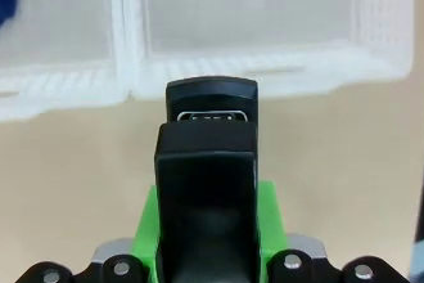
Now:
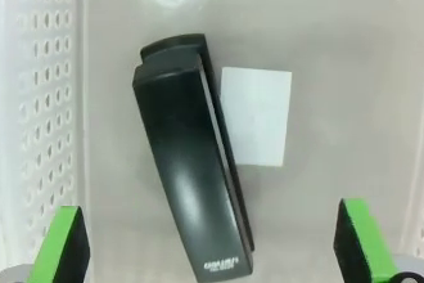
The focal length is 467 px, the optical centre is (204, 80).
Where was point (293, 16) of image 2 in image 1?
out of view
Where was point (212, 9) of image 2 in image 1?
out of view
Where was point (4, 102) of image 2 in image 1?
out of view
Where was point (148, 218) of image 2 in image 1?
out of view
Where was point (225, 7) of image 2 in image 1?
out of view
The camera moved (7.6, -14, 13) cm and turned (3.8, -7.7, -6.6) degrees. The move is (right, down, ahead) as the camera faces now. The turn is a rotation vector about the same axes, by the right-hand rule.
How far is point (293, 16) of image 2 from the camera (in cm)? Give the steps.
In image 1: out of view, so can't triangulate
Depth by eye ~ 22.6 cm
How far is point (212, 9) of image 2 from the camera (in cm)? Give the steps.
In image 1: out of view, so can't triangulate
Depth by eye ~ 22.7 cm
